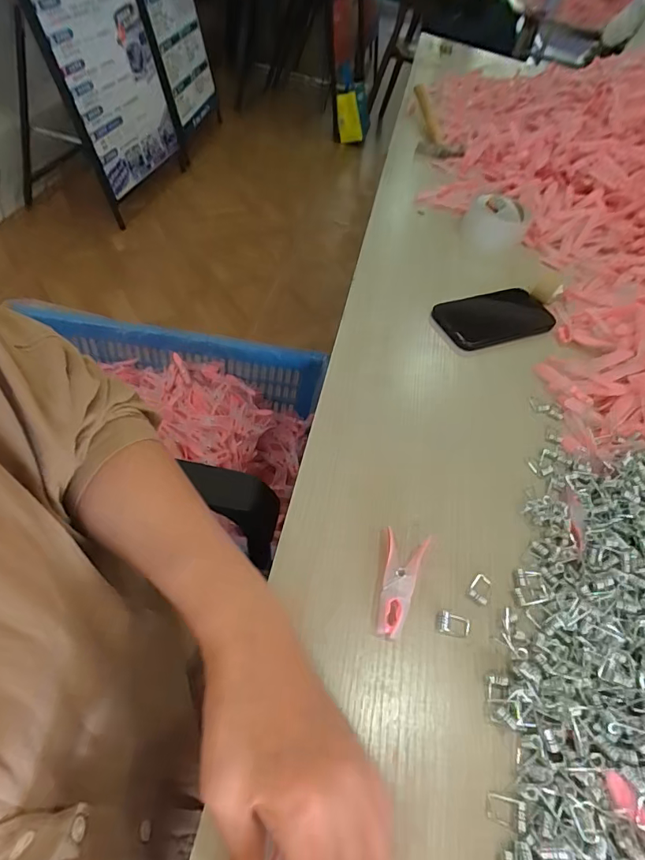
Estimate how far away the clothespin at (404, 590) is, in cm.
33.8
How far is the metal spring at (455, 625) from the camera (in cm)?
33.1
